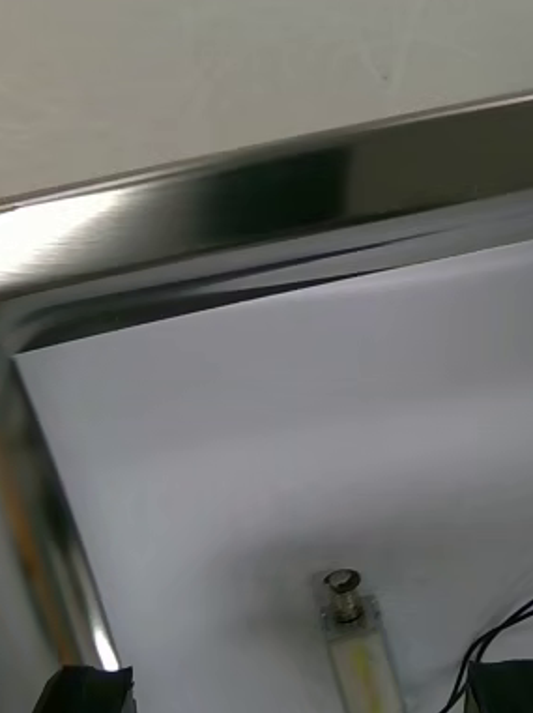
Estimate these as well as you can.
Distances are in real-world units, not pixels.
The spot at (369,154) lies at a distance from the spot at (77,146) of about 0.054 metres.
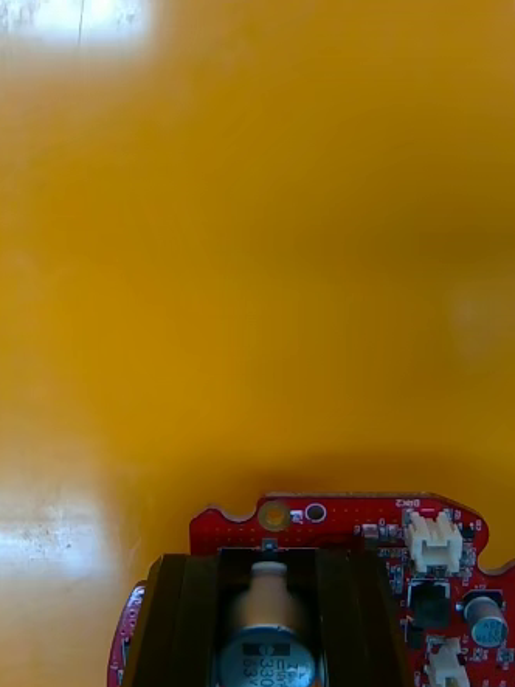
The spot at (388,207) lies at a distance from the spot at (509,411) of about 0.051 metres.
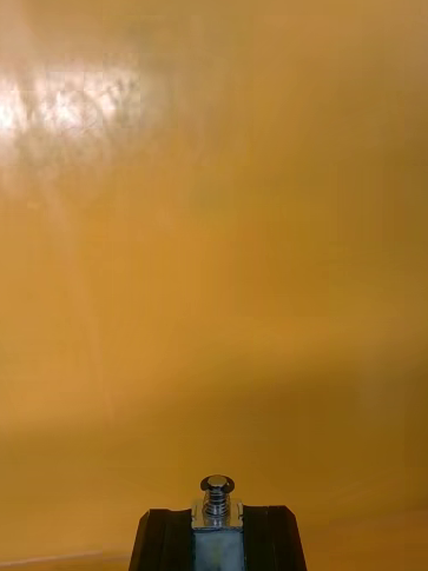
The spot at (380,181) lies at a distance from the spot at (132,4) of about 0.073 metres.
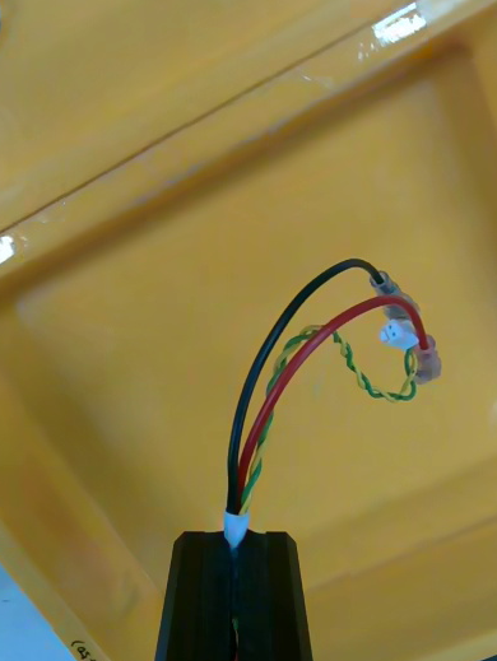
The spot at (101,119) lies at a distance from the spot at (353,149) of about 0.129 metres.
